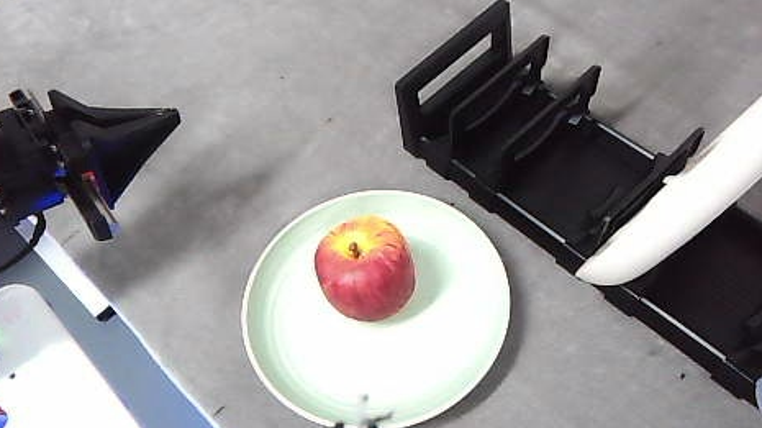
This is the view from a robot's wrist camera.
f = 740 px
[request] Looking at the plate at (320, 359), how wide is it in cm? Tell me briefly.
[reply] About 19.9 centimetres, judging by the image.
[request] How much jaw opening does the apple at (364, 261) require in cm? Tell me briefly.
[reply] Maybe 6.8 centimetres.
